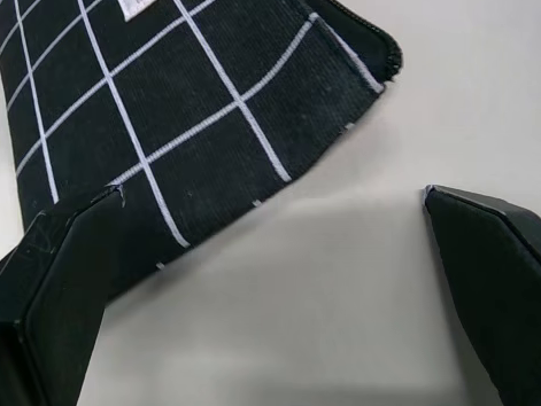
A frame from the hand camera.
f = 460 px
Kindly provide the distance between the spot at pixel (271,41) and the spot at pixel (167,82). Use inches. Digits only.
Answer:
1.4
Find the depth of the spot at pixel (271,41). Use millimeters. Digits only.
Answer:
122
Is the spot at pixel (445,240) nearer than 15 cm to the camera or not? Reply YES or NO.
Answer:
YES
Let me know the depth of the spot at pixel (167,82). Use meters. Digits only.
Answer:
0.135
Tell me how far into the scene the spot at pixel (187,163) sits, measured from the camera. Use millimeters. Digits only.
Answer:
125
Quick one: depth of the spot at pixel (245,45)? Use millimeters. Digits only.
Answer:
126
